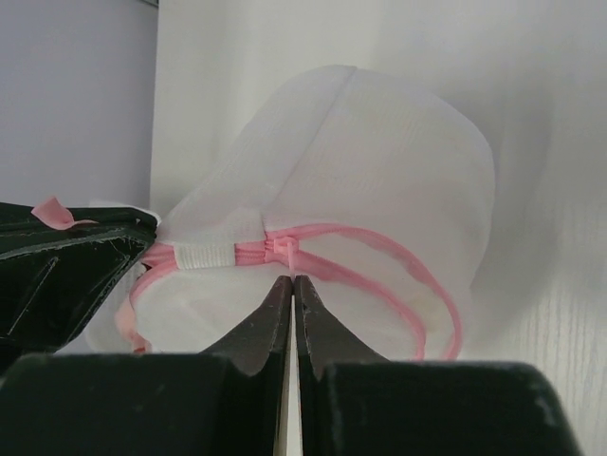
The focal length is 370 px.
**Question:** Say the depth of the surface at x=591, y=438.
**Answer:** about 22.1 centimetres

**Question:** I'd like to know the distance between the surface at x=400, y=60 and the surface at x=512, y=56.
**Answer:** about 9.3 centimetres

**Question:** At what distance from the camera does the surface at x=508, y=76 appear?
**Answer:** about 25.6 centimetres

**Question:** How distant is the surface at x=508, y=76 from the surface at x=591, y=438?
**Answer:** about 23.6 centimetres

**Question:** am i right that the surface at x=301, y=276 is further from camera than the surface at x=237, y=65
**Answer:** no

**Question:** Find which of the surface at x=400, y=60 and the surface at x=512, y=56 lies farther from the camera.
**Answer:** the surface at x=400, y=60

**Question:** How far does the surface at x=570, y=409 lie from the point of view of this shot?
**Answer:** about 22.8 centimetres

